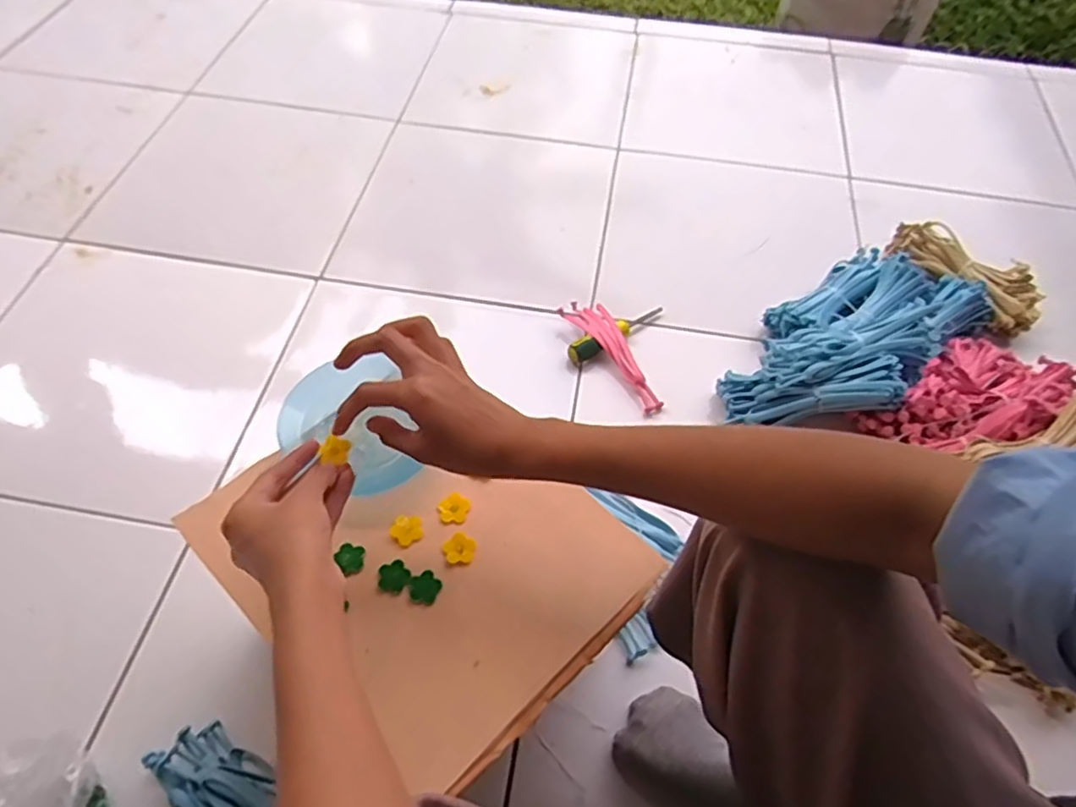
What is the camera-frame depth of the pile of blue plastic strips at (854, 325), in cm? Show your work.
Edge pixels: (730, 423), (954, 277)
Real span across the view ≈ 34.9 cm
Span in pixels = sqrt((954 - 730)^2 + (423 - 277)^2) = 267 px
Focal length ≈ 670 px
Depth = focal length * real span / span in pixels = 670 * 34.9 / 267 = 87.6 cm
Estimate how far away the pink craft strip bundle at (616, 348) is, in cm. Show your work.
Edge pixels: (649, 311), (649, 416)
Real span across the view ≈ 14.1 cm
Span in pixels = 416 - 311 = 105 px
Depth = focal length * real span / span in pixels = 670 * 14.1 / 105 = 90.0 cm
